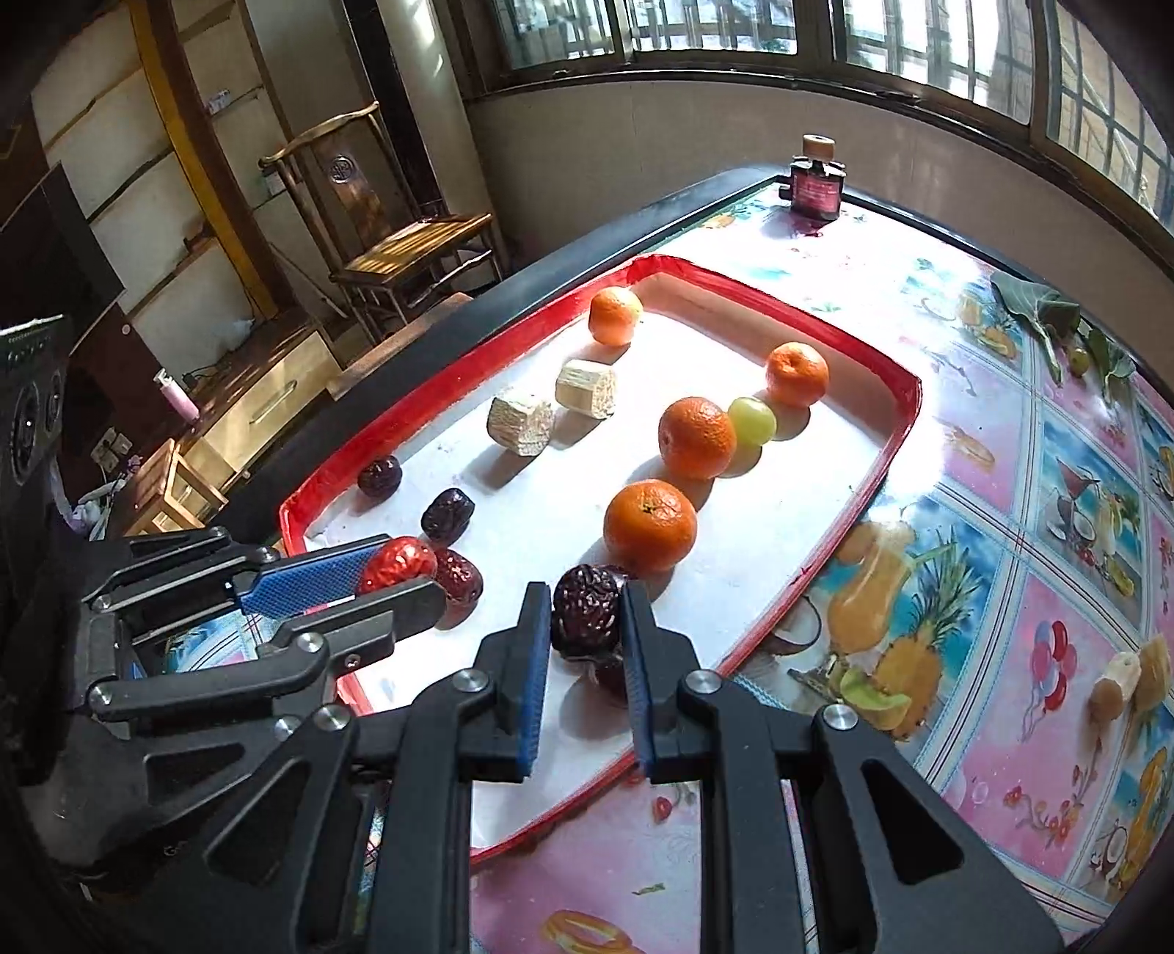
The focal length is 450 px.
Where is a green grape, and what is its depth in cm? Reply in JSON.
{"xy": [753, 419], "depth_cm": 19.9}
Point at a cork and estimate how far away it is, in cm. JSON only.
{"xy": [818, 148], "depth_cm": 30.7}
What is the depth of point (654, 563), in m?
0.17
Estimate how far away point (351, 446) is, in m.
0.23
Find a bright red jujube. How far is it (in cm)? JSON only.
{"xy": [395, 562], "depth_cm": 14.2}
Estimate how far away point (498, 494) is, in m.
0.22
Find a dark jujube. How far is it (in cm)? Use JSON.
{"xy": [585, 613], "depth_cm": 11.8}
